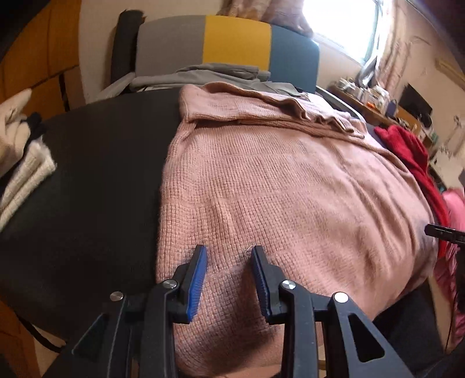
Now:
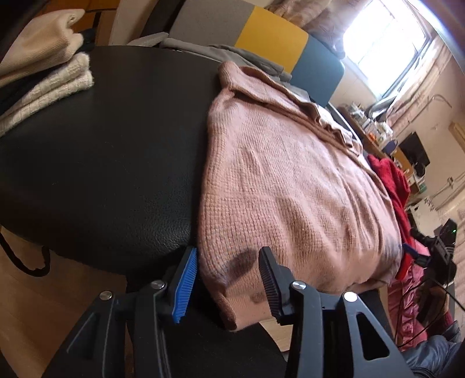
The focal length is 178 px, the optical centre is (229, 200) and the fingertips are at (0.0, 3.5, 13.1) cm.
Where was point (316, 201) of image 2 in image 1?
[319, 236]
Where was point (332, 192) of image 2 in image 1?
[341, 212]
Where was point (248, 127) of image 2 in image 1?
[215, 164]
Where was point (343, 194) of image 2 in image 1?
[355, 206]
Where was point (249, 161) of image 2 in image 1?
[214, 220]
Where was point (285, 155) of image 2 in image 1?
[268, 185]
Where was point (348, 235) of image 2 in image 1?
[370, 263]
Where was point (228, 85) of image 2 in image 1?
[184, 118]
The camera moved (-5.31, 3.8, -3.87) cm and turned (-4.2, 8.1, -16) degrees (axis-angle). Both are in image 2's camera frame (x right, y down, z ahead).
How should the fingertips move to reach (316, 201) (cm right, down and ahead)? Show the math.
In image 1: (319, 236)
Lens distortion: too large to triangulate
Depth ≈ 18.8 cm
Right of the camera ≈ 10.0 cm
Down from the camera ≈ 0.0 cm
Offset = (right, down, depth) - fingertips = (10.0, 0.0, 18.8) - (0.0, 3.5, 13.1) = (10.0, -3.5, 5.7) cm
If I closed now, would that point be between the fingertips? no
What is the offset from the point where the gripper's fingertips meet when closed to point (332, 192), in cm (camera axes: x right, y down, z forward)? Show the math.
In image 1: (341, 212)
Lens distortion: too large to triangulate
Depth ≈ 21.0 cm
Right of the camera ≈ 13.9 cm
Down from the camera ≈ -1.1 cm
Offset = (right, down, depth) - fingertips = (13.9, -1.1, 21.0) - (0.0, 3.5, 13.1) = (13.9, -4.6, 7.9) cm
If I closed now, would that point be between the fingertips? no
